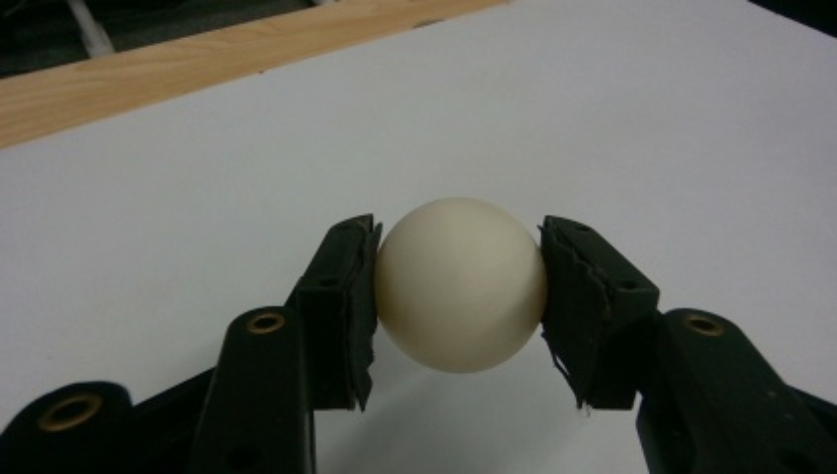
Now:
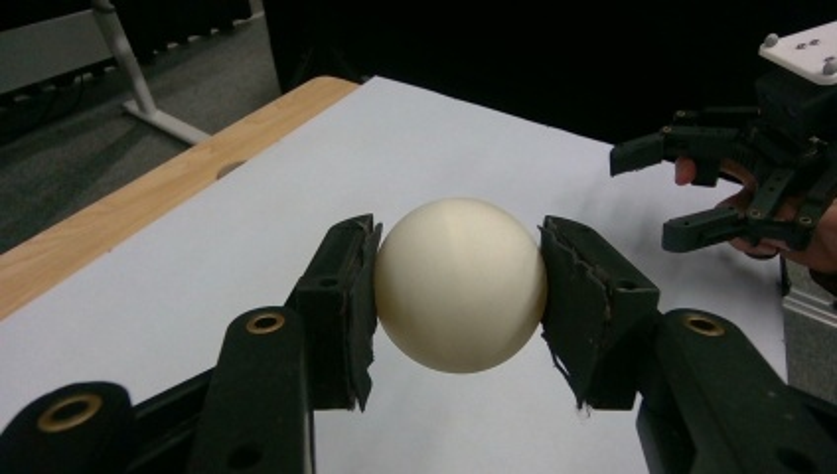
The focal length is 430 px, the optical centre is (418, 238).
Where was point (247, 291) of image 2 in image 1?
[445, 188]
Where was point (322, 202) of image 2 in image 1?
[572, 95]
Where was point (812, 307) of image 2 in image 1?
out of view
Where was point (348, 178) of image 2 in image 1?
[612, 74]
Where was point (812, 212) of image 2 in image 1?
out of view
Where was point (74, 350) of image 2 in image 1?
[176, 191]
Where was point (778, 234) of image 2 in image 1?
out of view
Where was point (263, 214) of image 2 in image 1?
[481, 86]
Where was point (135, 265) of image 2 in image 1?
[289, 100]
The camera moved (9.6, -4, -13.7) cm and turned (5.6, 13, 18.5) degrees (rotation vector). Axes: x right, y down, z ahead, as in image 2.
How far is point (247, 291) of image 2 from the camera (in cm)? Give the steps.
Match in image 1: (445, 188)
Lens distortion: small
With the camera's turn undone = (445, 188) rotated by (-5.6, -13, -18.5) degrees = (338, 239)
Parallax in x = 338 - 247 = 91 px
Pixels from centre = 338 - 418 = -80 px
Depth = (focal length * move right - pixels from centre * move ahead) / parallax = (430 * 9.6 - (-80) * (-13.7)) / 91 = (4128 - 1096) / 91 = 3032 / 91 = 33.3 cm
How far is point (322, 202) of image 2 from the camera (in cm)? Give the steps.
Match in image 1: (572, 95)
Lens distortion: small
With the camera's turn undone = (572, 95) rotated by (-5.6, -13, -18.5) degrees = (425, 121)
Parallax in x = 425 - 322 = 103 px
Pixels from centre = 425 - 418 = 7 px
Depth = (focal length * move right - pixels from centre * move ahead) / parallax = (430 * 9.6 - 7 * (-13.7)) / 103 = (4128 - (-95.9)) / 103 = 4223.9 / 103 = 41.0 cm
